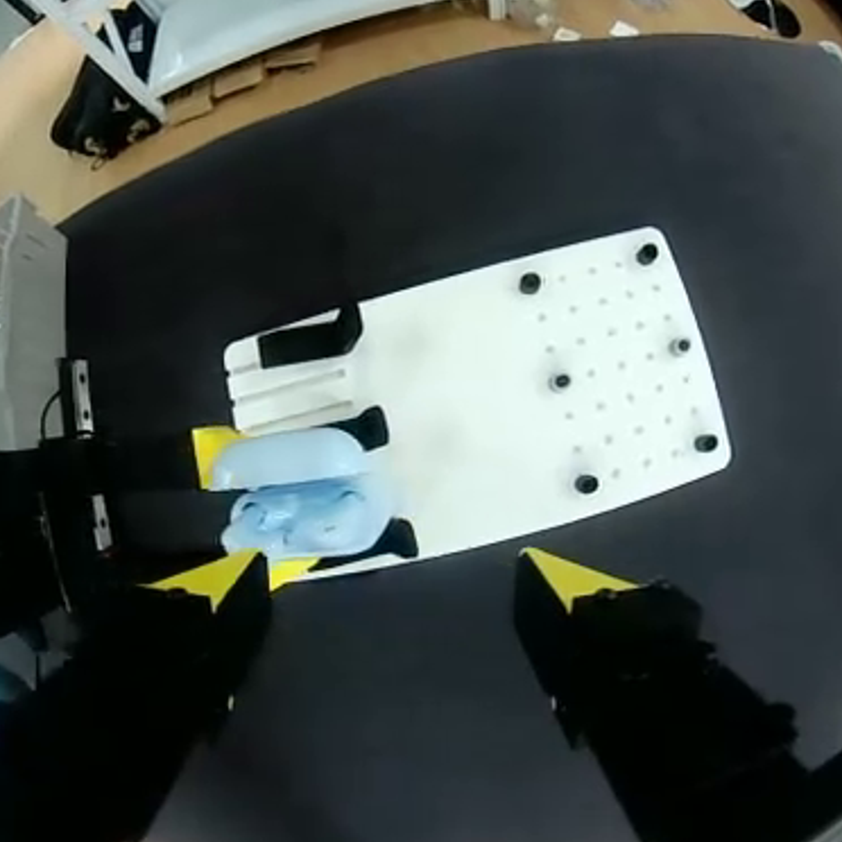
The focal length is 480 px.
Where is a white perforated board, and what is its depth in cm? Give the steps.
Pixel: (462, 356)
Opposite edges: (440, 282), (513, 537)
Apparent size = √((513 - 440)² + (537 - 282)²) = 265 px
Real size ≈ 15.7 cm
Distance = focal length × real size / apparent size = 480 × 15.7 / 265 = 28.4 cm
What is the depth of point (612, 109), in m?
0.289
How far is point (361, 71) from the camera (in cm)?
115.6
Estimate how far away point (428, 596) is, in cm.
26.7
